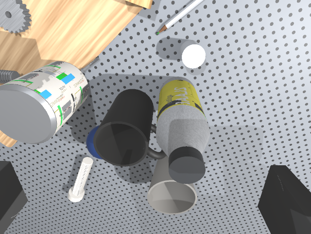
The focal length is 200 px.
depth of the gear at (x=14, y=16): 253mm.
pixel (x=114, y=22) or the cup at (x=170, y=191) in front: Pixel (x=114, y=22).
depth of the bolt at (x=89, y=65): 287mm.
range to pixel (x=135, y=160): 246mm.
